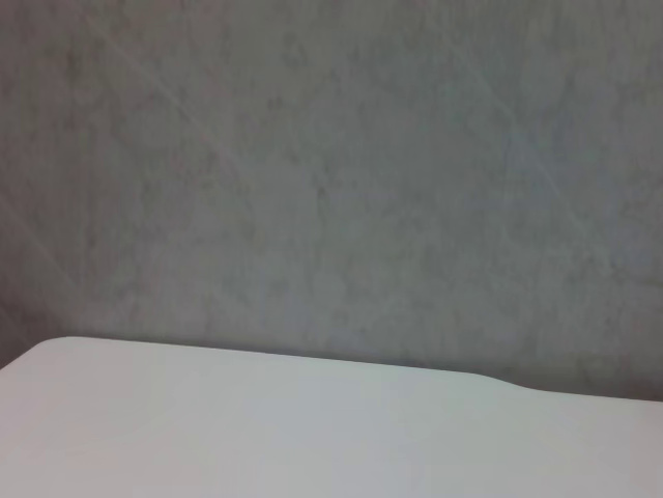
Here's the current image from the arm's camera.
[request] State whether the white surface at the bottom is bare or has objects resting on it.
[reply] The visible part of the white surface is bare.
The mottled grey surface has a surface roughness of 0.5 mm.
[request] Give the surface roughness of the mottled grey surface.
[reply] The mottled grey surface has a roughness of 0.5 mm.
[request] Is the surface at (303, 470) or is the surface at (225, 83) the farther one from the camera?
[reply] the surface at (225, 83)
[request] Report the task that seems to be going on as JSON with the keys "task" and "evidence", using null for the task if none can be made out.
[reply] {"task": null, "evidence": "no objects being handled are in view"}
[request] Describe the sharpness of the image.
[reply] The image is rather soft, with little fine detail visible.
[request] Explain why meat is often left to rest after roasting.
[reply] Resting lets the juices settle back through the meat, so less runs out when it is carved.
